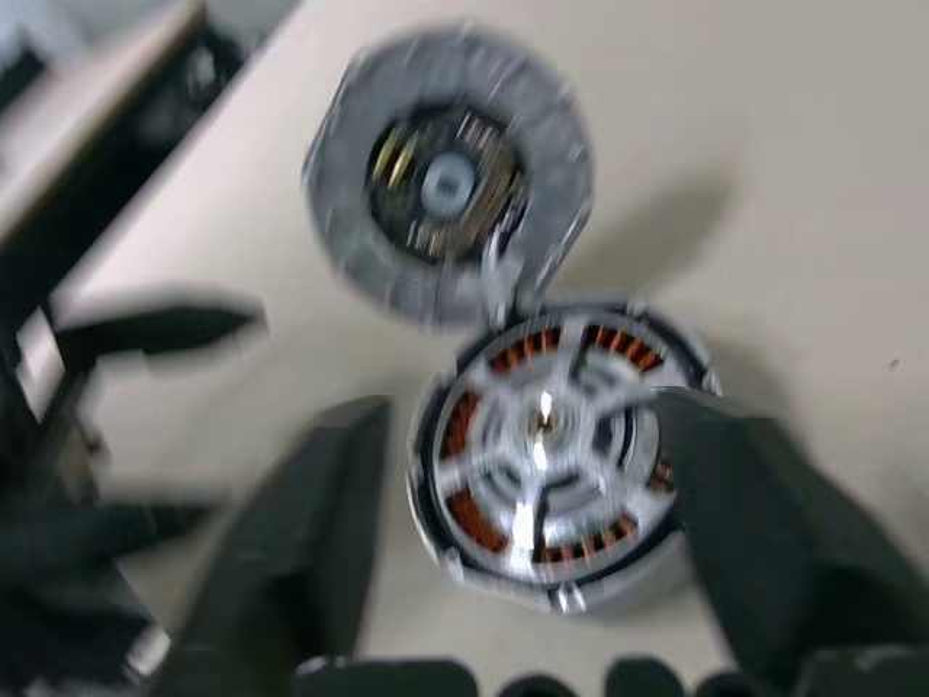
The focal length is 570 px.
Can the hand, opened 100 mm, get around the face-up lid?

yes

